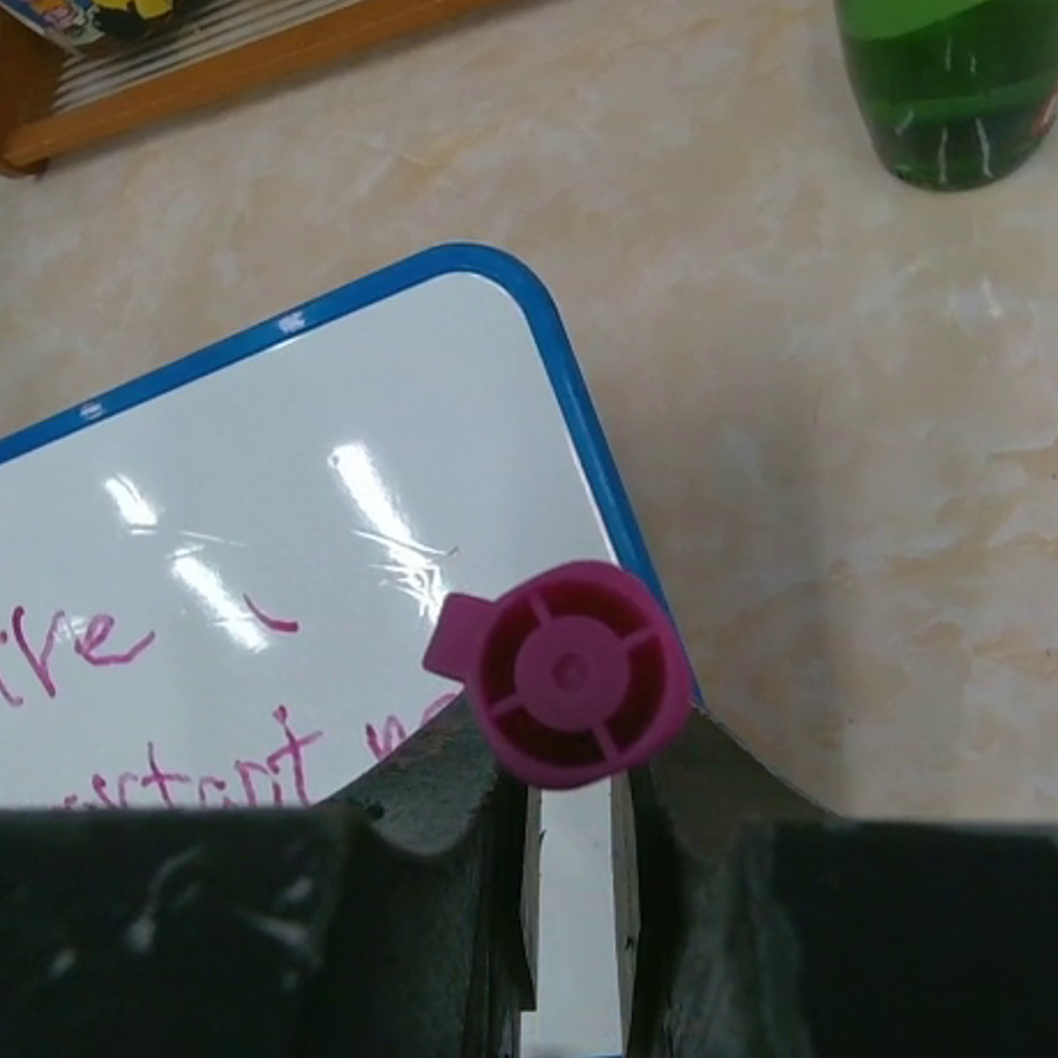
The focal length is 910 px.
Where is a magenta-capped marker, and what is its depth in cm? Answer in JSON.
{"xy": [575, 674], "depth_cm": 7.2}
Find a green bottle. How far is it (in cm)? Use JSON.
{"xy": [962, 54], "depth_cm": 25.4}
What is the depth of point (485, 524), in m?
0.201
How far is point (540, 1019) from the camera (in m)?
0.240
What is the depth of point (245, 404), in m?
0.208
